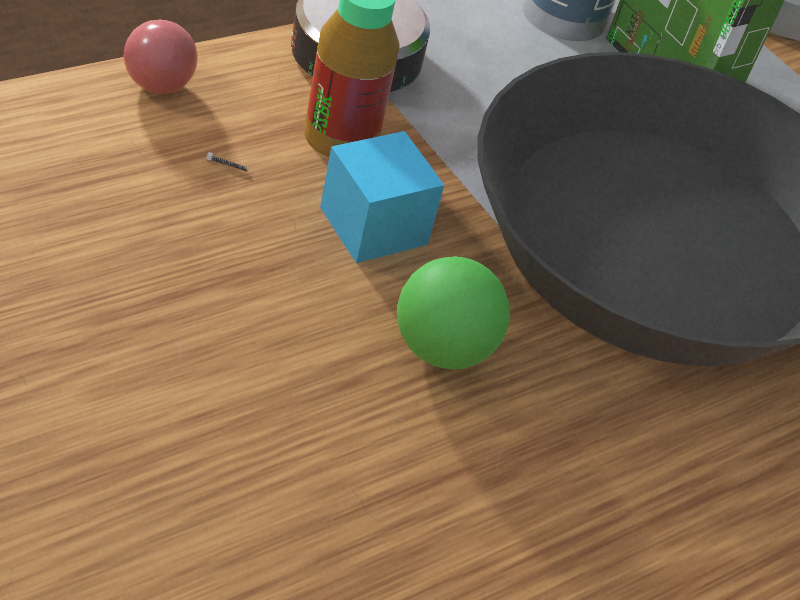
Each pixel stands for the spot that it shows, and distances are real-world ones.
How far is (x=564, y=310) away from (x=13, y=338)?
11.19 inches

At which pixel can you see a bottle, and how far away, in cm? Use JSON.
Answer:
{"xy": [352, 74], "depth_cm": 69.7}

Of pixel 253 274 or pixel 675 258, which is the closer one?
pixel 253 274

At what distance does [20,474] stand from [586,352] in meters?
0.29

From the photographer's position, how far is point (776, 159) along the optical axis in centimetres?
78.5

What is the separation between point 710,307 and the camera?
709 mm

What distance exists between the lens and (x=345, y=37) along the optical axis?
27.09 inches

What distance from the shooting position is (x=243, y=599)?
0.54 metres

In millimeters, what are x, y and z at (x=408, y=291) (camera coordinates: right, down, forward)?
(4, -4, 624)

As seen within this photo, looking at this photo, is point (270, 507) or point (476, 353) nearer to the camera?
point (270, 507)

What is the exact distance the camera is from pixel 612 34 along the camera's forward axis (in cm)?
86.9

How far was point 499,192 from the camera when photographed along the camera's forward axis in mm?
722

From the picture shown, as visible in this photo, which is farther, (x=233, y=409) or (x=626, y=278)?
(x=626, y=278)

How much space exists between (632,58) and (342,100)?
198 millimetres

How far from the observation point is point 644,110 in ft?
2.63

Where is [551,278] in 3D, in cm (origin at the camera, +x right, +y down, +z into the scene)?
(7.8, -1.1, 65.2)

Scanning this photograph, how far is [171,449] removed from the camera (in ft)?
1.92

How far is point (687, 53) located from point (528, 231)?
186mm

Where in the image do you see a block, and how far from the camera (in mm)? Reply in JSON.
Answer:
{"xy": [380, 196], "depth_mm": 660}
